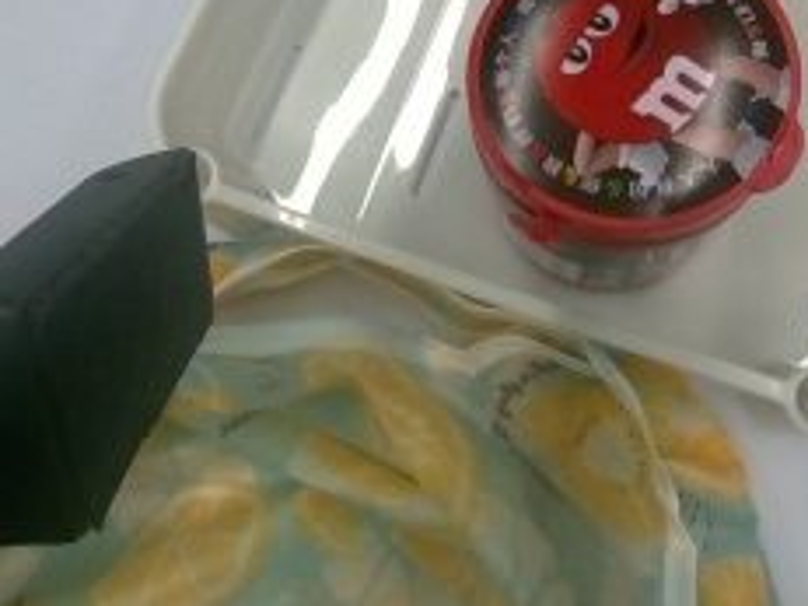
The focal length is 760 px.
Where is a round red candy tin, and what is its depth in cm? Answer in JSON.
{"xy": [634, 64], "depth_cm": 14.7}
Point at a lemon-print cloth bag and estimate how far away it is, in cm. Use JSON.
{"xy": [421, 467], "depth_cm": 15.0}
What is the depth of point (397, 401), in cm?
15.4
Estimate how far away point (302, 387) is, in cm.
16.5
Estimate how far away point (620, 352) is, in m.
0.196
